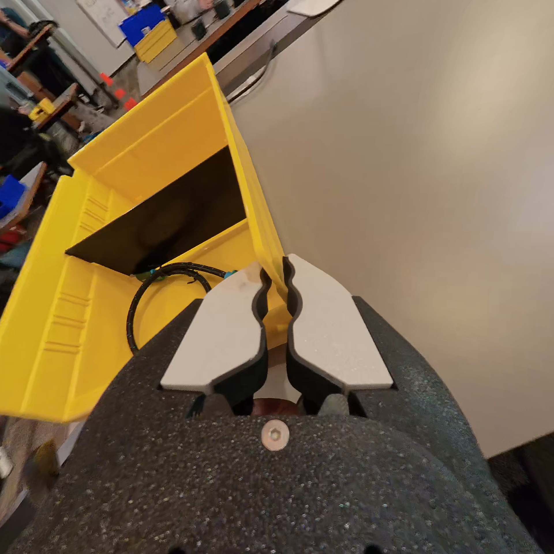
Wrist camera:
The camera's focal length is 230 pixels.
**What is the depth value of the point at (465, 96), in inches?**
8.2 inches.

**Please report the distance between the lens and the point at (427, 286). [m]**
0.159 metres.

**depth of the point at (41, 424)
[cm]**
158.7 centimetres.

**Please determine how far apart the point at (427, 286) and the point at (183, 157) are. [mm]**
331 millimetres.

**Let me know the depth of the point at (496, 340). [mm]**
132 millimetres.

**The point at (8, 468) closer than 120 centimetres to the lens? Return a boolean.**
False

